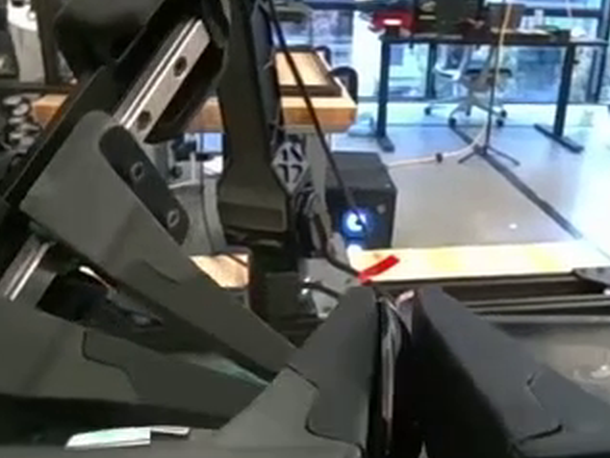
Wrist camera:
Which lies at the greater depth: the surface at column 541, row 224 or the surface at column 589, row 45?
the surface at column 589, row 45
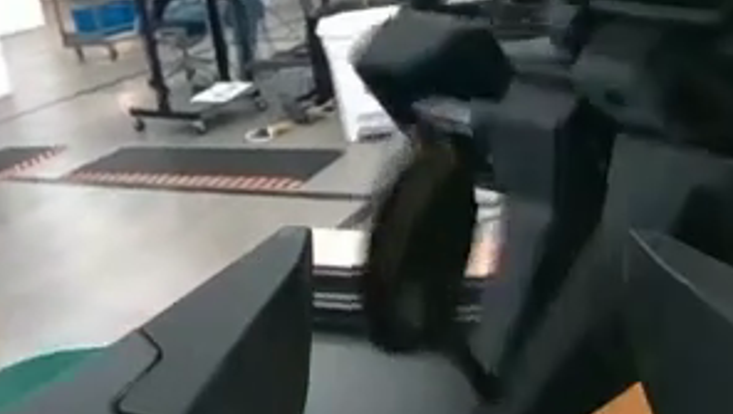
Which lies at the greater depth: the surface at column 338, row 259 or the surface at column 325, row 60?
the surface at column 325, row 60
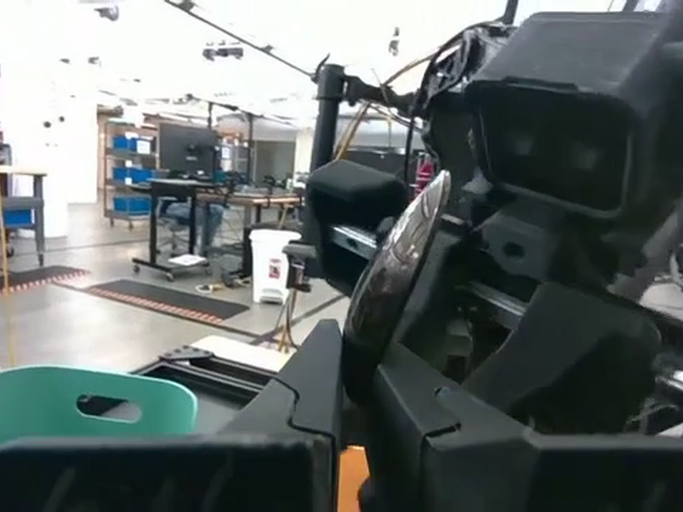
Which lies at the greater depth: the surface at column 478, row 292 or the surface at column 170, row 334?
the surface at column 170, row 334
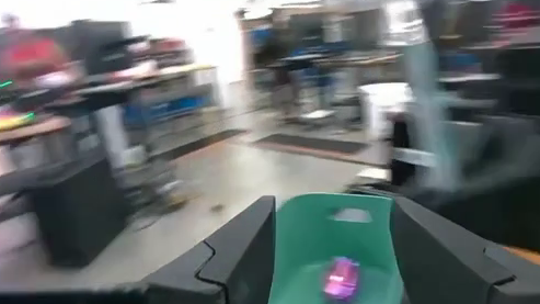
Which lies at the greater depth: the surface at column 43, row 251 or the surface at column 112, row 20?
the surface at column 112, row 20
